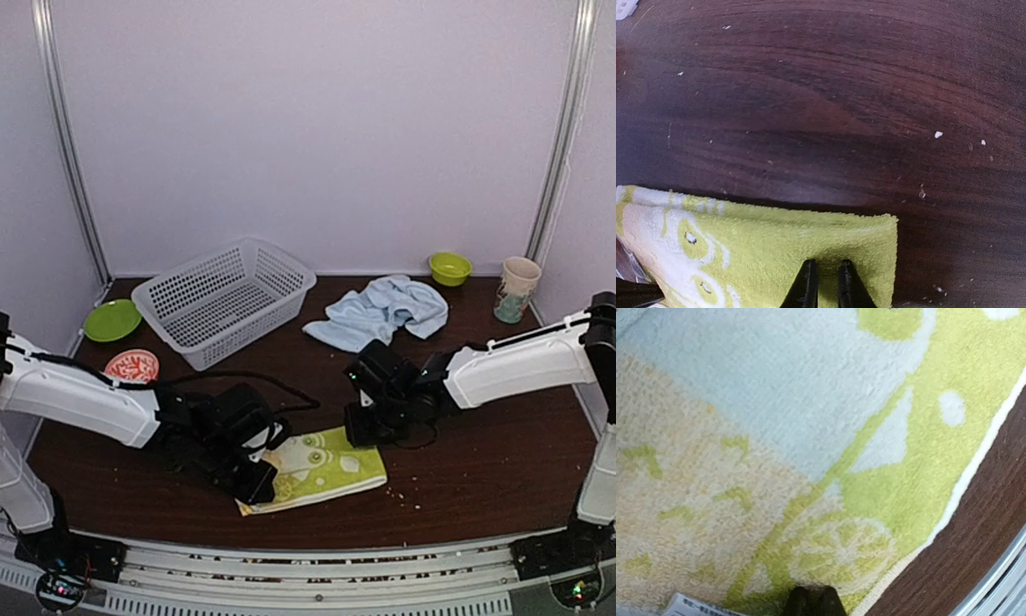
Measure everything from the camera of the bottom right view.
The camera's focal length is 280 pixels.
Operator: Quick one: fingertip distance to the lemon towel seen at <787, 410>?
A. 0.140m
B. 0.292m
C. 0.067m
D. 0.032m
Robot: C
